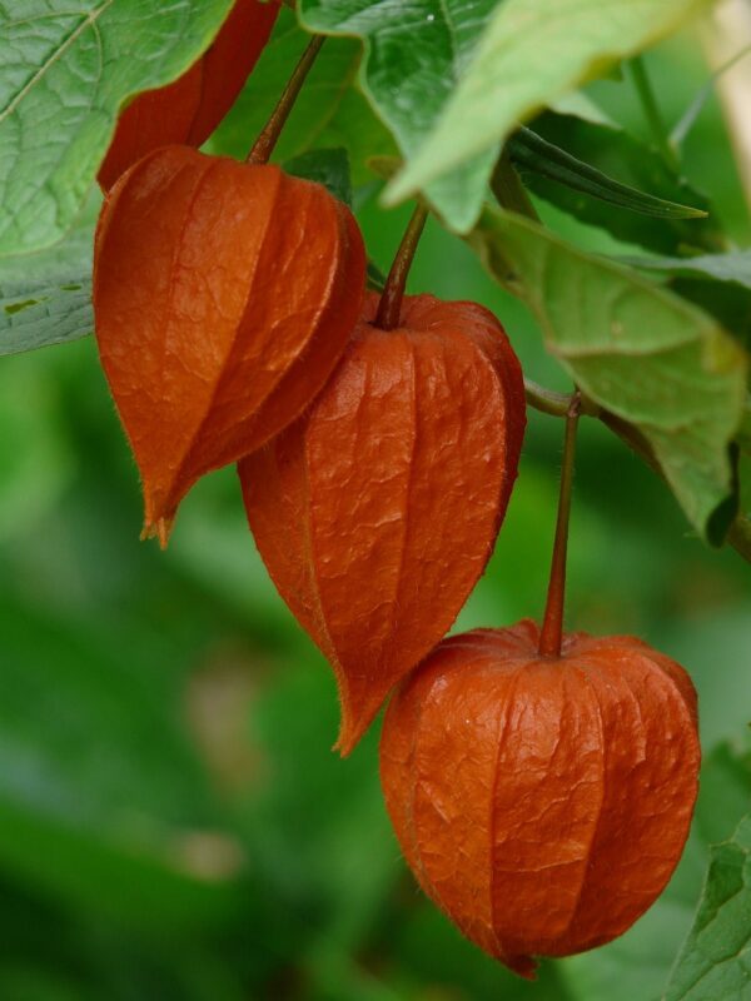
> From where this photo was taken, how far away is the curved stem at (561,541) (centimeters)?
31.8 centimeters from the camera.
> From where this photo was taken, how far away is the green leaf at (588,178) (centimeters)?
30.5 centimeters from the camera.
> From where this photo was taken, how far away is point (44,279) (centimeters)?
33.6 centimeters from the camera.
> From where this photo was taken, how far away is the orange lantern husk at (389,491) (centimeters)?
29.1 centimeters from the camera.
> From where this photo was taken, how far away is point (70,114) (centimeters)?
28.3 centimeters from the camera.
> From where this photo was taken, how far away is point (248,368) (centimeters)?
28.9 centimeters from the camera.
